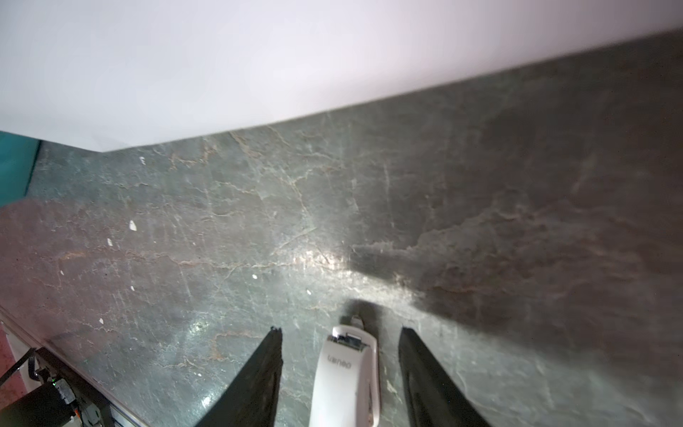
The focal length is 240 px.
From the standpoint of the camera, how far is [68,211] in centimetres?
24.0

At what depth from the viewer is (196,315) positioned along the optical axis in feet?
0.608

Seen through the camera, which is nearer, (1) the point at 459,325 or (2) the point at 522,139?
(2) the point at 522,139

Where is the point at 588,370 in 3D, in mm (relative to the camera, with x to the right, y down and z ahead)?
(91, 55, 87)

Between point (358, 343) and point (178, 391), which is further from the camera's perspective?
point (178, 391)

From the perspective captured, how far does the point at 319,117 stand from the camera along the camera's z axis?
10.8 centimetres

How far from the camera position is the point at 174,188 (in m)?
0.161

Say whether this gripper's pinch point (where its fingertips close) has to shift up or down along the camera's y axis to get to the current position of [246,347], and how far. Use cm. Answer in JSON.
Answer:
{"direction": "down", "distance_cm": 4.0}

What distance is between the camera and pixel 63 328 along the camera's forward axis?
13.00 inches

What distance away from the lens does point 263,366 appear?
0.078 meters

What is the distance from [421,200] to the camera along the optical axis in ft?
0.321

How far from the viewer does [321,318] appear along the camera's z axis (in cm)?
13.4

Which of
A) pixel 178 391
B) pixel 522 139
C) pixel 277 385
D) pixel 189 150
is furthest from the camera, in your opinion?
pixel 178 391

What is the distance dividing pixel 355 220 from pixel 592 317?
9.0 cm

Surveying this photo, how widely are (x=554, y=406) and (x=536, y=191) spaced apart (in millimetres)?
81

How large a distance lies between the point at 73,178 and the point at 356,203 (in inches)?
10.78

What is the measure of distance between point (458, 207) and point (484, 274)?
1.07 inches

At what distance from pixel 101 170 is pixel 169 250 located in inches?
3.50

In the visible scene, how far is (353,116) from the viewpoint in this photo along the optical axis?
101 millimetres

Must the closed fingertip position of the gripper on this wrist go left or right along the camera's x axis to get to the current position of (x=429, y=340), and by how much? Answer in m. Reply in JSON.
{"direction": "right", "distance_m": 0.042}

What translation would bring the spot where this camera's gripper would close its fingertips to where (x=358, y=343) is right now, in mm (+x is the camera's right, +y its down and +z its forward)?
(10, 9, 18)

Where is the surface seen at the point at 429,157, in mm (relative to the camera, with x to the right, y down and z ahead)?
(36, -19, 93)

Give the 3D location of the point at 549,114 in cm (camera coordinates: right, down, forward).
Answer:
(6.7, -2.8, 7.6)

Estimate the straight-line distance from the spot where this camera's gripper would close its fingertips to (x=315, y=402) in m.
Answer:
0.032

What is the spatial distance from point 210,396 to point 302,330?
0.445 ft

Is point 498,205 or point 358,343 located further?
point 358,343

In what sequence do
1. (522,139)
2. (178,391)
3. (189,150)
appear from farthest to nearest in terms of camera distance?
(178,391) > (189,150) > (522,139)
